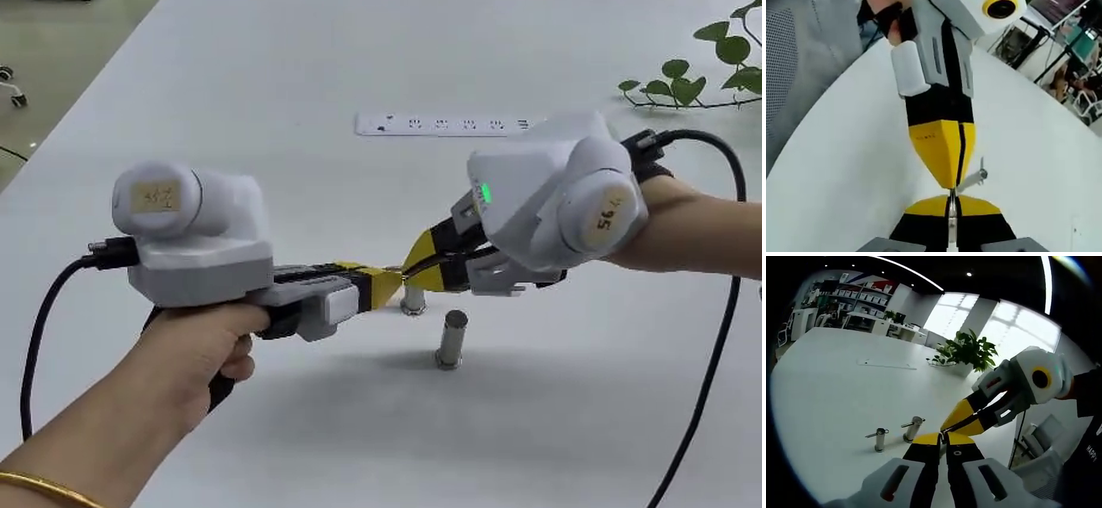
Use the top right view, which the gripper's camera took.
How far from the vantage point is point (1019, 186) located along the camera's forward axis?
0.28 m

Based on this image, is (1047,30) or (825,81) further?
(1047,30)

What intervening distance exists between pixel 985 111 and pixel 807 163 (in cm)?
32.9

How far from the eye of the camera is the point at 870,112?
10.03 inches

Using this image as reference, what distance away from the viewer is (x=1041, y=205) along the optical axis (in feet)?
0.91

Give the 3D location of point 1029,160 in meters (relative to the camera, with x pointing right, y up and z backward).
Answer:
(0.198, -0.074, -0.329)

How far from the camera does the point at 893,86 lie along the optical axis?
0.976ft

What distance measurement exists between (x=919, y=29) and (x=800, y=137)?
0.21 m

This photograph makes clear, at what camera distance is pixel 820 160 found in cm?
18.9

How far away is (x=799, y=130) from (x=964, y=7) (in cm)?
24.4

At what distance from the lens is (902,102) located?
28.7 centimetres

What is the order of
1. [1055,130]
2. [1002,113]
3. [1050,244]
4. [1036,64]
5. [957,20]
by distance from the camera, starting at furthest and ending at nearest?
[1036,64], [1055,130], [1002,113], [1050,244], [957,20]

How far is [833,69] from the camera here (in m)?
0.28

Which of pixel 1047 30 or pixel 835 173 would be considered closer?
pixel 835 173

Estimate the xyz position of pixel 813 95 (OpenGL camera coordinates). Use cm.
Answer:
(-22.1, 5.3, -26.6)

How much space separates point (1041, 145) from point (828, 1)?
53.5 centimetres

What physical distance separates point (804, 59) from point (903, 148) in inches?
8.86

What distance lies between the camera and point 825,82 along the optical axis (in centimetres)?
27.6

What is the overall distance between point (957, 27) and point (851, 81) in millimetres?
206

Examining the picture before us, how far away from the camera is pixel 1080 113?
1737 millimetres

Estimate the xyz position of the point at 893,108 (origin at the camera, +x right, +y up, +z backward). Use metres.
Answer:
(-0.063, 0.027, -0.274)

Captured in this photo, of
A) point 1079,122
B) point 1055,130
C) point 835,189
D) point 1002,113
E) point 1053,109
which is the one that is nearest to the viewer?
point 835,189

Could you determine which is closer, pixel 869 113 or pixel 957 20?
pixel 957 20
